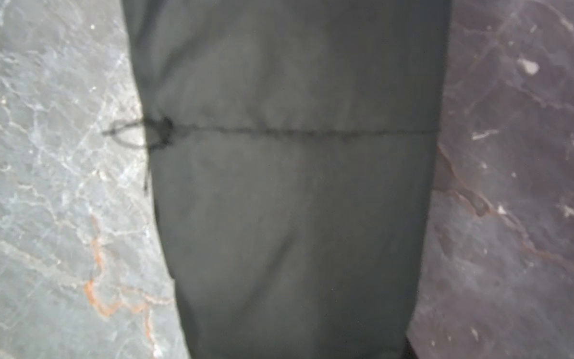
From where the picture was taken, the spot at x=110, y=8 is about 4 inches away.
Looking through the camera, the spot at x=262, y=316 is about 3 inches away.
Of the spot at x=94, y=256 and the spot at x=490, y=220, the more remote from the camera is the spot at x=94, y=256.
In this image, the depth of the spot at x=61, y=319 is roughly 5 inches.
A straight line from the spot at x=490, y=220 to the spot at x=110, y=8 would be 5 inches long.
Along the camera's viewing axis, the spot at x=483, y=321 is 4 inches out.
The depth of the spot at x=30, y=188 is 5 inches.
